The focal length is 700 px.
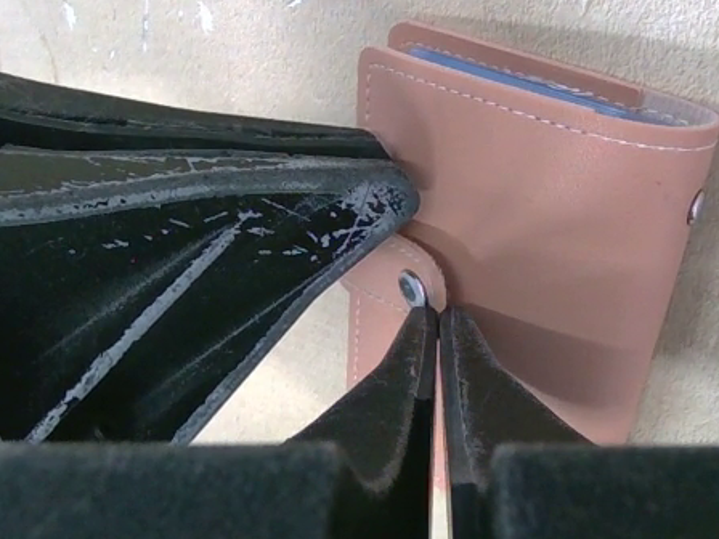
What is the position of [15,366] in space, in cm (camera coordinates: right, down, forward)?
(-5.5, 1.6, 12.1)

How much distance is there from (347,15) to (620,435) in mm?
112

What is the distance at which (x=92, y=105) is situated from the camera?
0.126 m

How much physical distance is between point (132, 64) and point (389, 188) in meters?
0.131

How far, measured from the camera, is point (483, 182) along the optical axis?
13.4cm

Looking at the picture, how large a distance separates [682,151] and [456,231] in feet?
0.159

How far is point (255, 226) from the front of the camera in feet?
0.414

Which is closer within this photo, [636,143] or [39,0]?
[636,143]

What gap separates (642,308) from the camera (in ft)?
0.410

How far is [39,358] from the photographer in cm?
12.2

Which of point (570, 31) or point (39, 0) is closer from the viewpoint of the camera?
point (570, 31)

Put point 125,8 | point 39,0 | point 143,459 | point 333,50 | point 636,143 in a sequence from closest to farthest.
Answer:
1. point 143,459
2. point 636,143
3. point 333,50
4. point 125,8
5. point 39,0

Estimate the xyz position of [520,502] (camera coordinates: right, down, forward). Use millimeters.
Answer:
(8, 11, 33)

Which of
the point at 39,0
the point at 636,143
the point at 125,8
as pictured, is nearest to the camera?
the point at 636,143

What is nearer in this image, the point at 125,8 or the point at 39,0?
the point at 125,8

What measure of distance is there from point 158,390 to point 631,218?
9.2 cm

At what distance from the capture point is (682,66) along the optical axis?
0.116 meters

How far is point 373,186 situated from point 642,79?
5.4cm

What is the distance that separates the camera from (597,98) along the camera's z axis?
0.412 feet

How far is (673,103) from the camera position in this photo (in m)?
0.118

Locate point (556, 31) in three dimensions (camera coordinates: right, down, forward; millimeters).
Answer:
(38, -46, 129)

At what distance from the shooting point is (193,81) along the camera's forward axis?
0.211 meters

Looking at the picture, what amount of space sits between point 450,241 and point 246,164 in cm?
4.6
